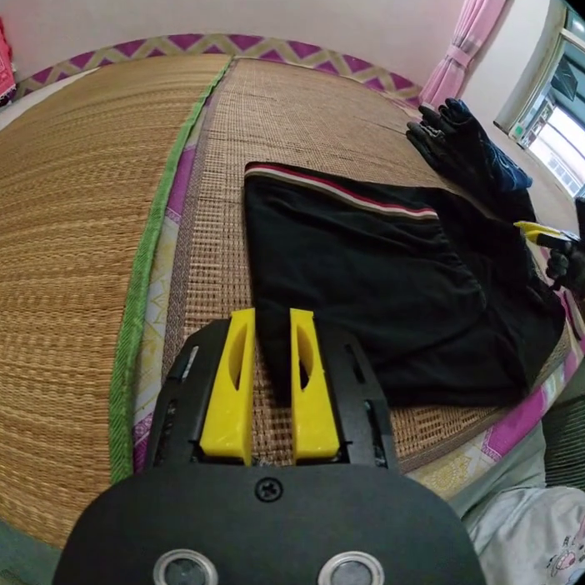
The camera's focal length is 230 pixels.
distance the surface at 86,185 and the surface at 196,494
The distance is about 0.317 meters.
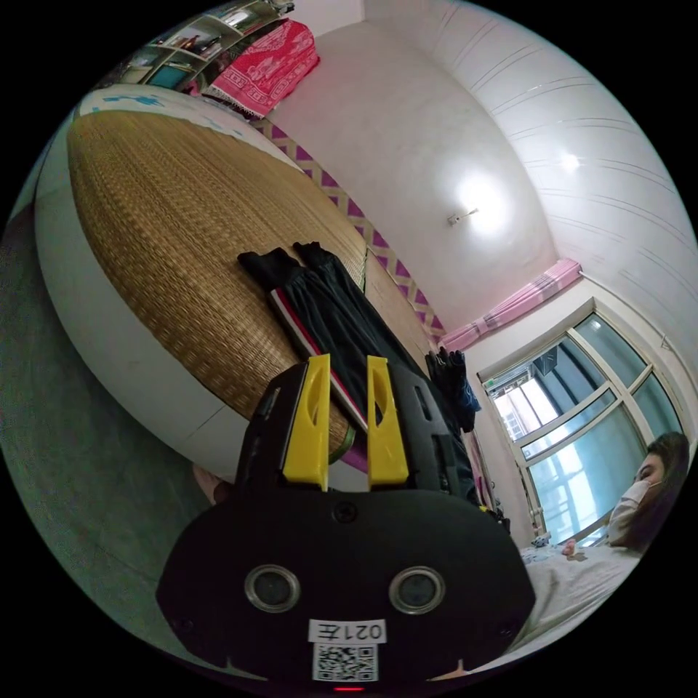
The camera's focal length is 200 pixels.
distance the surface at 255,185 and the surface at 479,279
The distance is about 2.341 meters.
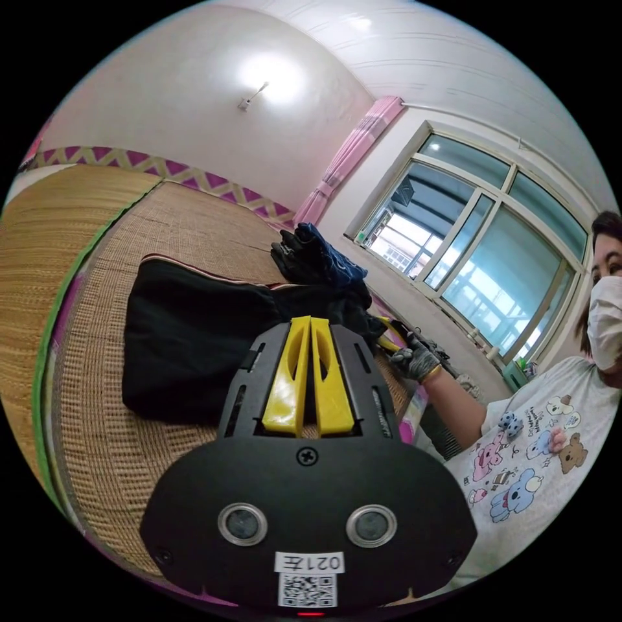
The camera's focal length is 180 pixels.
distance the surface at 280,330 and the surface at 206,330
The distance is about 0.185 meters.
